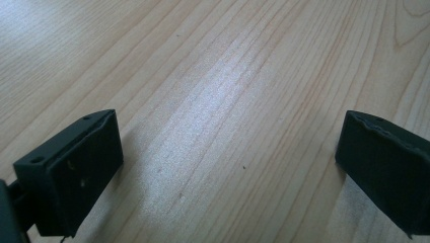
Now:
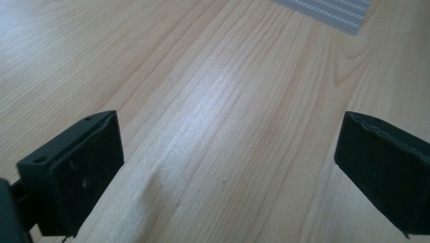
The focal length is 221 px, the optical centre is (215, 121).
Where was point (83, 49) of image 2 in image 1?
out of view
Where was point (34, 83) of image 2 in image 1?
[11, 36]
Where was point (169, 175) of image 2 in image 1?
[172, 155]
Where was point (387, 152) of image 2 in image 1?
on the gripper
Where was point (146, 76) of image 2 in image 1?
[148, 31]
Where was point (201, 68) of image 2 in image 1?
[218, 24]
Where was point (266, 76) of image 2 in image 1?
[302, 36]
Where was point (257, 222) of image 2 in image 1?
[288, 224]
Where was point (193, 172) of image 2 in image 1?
[203, 153]
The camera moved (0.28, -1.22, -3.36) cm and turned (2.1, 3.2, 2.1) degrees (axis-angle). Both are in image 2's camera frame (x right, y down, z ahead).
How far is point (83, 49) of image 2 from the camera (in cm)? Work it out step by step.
Same point in image 1: out of view, so can't triangulate
Depth by eye ≈ 16.4 cm
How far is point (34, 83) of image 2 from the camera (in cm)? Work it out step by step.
Same point in image 1: (11, 36)
Lens distortion: small
With the camera's turn undone = (11, 36) rotated by (-2.1, -3.2, -2.1) degrees = (-13, 49)
Disparity in x = -13 - 34 = -47 px
Pixels from centre = -13 - 215 = -228 px
Depth = (focal length × move right - pixels from centre × move ahead) / disparity = (221 × 0.28 - (-228) × (-3.36)) / (-47) = (61.88 - 766.08) / (-47) = -704.2 / (-47) = 15.0 cm
